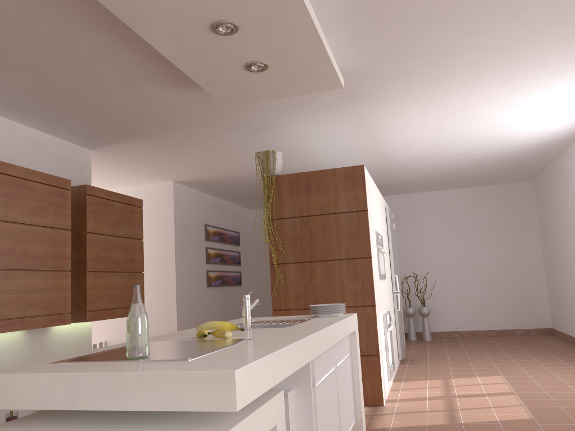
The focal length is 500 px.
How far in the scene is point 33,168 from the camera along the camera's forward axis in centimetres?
433

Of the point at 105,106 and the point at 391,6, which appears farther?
the point at 105,106

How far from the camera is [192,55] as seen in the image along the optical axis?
9.48ft

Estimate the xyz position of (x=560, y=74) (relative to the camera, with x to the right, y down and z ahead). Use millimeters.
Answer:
(2111, -1091, 3848)

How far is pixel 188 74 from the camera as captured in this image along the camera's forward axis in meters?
3.14

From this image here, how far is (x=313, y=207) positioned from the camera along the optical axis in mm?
4368

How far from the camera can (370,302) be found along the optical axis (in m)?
4.13

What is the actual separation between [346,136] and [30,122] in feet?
9.63

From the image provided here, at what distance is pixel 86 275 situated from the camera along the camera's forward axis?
430 cm

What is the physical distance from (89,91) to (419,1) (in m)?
2.38

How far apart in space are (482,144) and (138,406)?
5.36 metres

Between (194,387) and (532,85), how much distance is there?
3846 millimetres

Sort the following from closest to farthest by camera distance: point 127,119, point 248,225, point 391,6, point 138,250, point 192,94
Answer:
point 391,6, point 192,94, point 127,119, point 138,250, point 248,225

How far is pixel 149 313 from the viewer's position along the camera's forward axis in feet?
21.6

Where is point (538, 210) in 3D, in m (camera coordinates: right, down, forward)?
(4.07, -0.08, 8.06)

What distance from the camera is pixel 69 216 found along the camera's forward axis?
4158mm

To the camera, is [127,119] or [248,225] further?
[248,225]

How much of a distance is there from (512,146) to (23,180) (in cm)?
521

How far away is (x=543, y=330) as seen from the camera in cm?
795

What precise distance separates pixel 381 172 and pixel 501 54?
356 cm

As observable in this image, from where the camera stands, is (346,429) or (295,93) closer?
(346,429)

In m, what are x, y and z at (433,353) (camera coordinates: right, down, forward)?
(1.96, 1.85, 6.68)

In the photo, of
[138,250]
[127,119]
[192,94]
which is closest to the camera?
[192,94]
